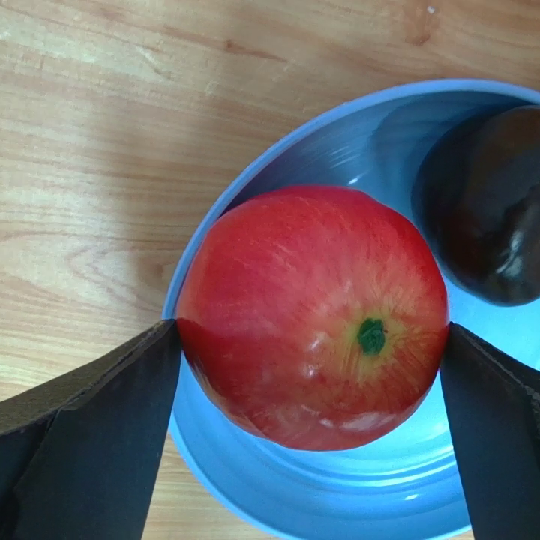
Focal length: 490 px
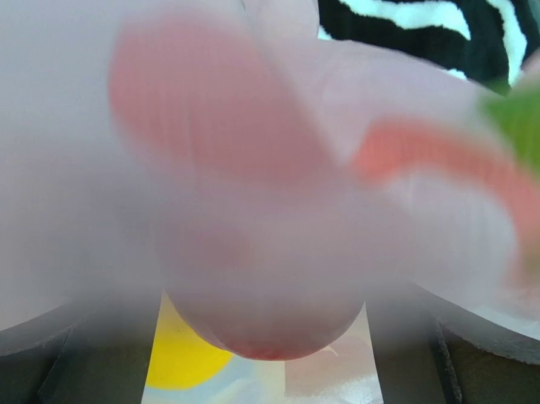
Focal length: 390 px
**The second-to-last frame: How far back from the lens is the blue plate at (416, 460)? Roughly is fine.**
The blue plate at (416, 460) is at a depth of 234 millimeters.

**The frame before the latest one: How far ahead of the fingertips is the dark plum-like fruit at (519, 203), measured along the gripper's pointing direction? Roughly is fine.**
The gripper's remaining advance to be level with the dark plum-like fruit at (519, 203) is 20 millimeters.

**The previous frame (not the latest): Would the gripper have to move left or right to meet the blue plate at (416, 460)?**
Relative to the gripper, the blue plate at (416, 460) is on the right.

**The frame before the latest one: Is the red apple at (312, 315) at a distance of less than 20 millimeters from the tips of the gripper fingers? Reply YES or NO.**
NO

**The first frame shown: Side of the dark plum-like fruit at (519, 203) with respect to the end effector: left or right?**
To bring the tool in line with the dark plum-like fruit at (519, 203), nudge it right.

